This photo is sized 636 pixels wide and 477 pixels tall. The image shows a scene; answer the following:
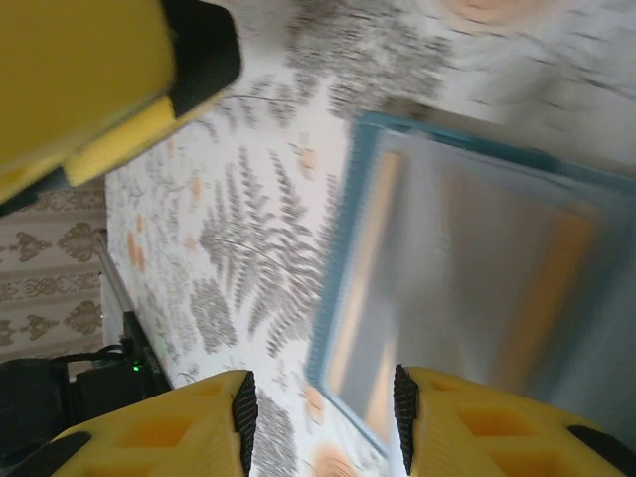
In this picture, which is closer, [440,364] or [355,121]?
[440,364]

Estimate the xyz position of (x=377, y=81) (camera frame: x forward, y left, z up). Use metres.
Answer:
(0.121, -0.018, 0.049)

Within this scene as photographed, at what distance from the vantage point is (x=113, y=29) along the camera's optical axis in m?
0.050

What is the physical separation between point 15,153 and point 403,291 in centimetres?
8.9

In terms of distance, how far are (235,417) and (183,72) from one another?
3.02 inches

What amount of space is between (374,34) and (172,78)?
84 mm

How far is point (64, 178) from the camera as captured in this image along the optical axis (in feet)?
0.349

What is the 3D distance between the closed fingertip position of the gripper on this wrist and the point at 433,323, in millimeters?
32

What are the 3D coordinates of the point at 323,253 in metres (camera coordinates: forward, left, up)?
(0.151, -0.001, -0.006)

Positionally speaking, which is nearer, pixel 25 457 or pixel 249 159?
pixel 249 159

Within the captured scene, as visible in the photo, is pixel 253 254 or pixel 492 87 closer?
pixel 492 87

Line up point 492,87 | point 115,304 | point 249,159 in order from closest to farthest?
point 492,87
point 249,159
point 115,304

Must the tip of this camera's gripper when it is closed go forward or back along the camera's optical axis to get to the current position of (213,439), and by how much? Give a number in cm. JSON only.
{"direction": "back", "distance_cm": 3.3}

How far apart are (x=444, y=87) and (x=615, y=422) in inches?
3.28

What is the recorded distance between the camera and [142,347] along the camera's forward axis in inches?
15.89

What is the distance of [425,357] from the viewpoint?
10.4 centimetres

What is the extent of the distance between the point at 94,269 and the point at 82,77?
26.84 inches

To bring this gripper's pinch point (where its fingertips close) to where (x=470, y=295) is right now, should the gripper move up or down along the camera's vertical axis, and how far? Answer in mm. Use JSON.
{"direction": "up", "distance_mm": 22}

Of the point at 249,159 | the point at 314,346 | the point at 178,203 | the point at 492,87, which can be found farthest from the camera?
the point at 178,203

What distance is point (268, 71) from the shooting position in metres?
0.170

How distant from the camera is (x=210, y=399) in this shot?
74mm

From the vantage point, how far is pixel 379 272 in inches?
4.49

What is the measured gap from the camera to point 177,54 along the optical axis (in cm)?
8.9

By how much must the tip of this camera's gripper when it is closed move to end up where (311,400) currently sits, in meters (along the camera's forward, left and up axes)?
(0.076, 0.005, -0.035)

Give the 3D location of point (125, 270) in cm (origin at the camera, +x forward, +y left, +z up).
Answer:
(46.5, 23.6, -3.9)

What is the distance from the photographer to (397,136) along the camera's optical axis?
0.103m

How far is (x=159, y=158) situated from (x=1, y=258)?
41.7 cm
